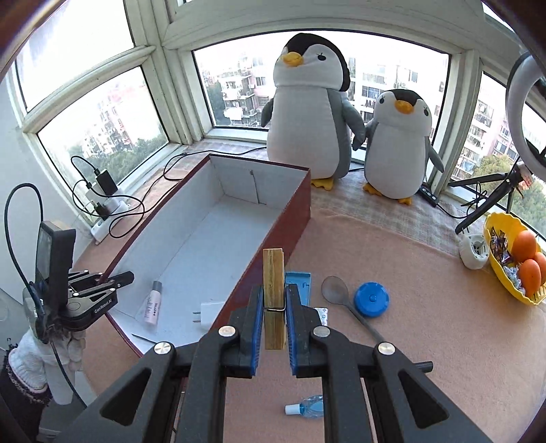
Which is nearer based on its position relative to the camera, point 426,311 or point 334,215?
point 426,311

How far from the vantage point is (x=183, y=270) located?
327mm

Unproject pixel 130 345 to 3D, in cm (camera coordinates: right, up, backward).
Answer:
(-15.2, -11.5, -16.1)

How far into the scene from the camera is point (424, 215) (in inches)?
13.38

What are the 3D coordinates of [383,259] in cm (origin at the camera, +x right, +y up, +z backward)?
(17.1, -3.7, -29.8)

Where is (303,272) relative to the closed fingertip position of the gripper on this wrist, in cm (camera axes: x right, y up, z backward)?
(4.2, -1.6, -17.5)

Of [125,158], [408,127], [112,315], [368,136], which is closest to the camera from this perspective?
[112,315]

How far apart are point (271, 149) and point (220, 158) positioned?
119mm

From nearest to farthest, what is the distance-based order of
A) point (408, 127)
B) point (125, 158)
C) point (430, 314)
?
point (430, 314)
point (408, 127)
point (125, 158)

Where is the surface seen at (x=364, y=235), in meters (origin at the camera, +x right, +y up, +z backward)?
(0.151, 0.001, -0.329)

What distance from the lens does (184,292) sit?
302mm

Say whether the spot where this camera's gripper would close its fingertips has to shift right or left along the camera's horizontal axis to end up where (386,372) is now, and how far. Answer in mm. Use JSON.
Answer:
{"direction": "right", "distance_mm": 35}

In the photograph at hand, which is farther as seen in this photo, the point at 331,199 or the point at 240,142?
the point at 240,142

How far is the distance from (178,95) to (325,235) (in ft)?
1.926

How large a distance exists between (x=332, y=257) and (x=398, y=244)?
120 millimetres

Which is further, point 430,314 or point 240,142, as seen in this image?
point 240,142

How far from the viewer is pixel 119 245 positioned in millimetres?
385

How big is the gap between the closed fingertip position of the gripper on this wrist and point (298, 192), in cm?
16.8

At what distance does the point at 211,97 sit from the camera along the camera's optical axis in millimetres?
532

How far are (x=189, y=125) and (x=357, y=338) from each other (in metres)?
0.709

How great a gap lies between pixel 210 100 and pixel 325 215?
0.522 metres

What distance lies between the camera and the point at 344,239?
330mm

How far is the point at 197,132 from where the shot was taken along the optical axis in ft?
1.969

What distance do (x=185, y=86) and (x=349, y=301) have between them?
68.3 centimetres

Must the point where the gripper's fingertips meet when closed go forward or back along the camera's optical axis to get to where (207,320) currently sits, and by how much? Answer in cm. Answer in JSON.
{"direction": "forward", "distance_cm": 12.1}

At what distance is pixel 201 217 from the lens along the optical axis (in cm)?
38.4

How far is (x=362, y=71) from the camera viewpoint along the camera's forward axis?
11.83 inches
